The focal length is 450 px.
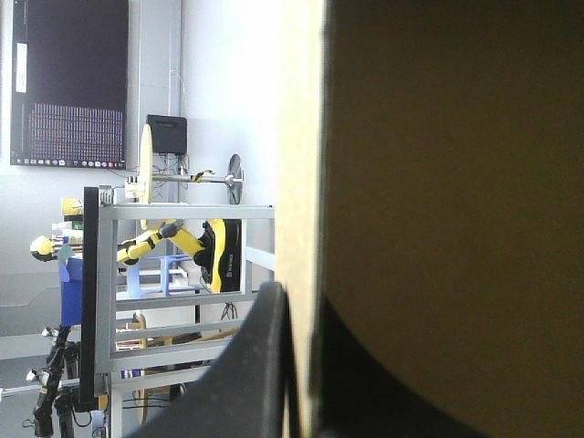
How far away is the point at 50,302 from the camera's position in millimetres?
4803

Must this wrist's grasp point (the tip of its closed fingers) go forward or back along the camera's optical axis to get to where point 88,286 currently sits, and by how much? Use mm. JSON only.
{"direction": "forward", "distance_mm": 1642}

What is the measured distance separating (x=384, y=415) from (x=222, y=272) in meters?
3.623

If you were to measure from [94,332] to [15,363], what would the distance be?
3.277 meters

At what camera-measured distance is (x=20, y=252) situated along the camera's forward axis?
4.713 metres

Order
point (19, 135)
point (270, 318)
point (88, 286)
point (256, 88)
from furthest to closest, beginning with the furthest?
1. point (19, 135)
2. point (256, 88)
3. point (88, 286)
4. point (270, 318)

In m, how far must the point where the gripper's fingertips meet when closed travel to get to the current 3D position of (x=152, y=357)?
2.354

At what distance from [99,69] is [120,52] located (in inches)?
12.13

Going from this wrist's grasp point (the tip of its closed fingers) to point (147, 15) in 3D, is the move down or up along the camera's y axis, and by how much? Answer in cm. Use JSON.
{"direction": "up", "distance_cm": 207.6}

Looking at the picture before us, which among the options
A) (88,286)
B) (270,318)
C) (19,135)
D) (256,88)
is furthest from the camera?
(19,135)

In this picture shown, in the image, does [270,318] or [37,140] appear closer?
[270,318]

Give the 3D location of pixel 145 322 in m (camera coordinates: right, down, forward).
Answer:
(-1.361, 1.201, 4.319)

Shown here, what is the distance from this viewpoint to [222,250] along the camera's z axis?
356.0cm

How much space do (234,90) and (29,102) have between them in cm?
243.5

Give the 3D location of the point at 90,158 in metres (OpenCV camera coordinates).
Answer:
(-2.148, -0.416, 4.935)

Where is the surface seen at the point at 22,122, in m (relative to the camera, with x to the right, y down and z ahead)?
(-2.748, -0.763, 4.709)

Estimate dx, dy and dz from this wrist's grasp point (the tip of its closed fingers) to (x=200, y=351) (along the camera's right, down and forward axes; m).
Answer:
(-0.455, 0.768, 2.211)

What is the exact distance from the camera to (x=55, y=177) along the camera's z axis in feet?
15.780

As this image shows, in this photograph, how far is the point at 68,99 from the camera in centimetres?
485.4

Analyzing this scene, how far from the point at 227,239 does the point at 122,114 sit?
7.731 feet

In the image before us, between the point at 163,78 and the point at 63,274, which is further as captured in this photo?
the point at 163,78

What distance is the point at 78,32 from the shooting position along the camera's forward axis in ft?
15.997

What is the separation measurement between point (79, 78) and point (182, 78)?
1.075m

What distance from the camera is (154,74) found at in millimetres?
5156

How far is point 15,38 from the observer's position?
184.02 inches

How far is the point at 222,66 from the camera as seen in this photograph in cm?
409.6

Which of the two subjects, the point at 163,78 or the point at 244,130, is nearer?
the point at 244,130
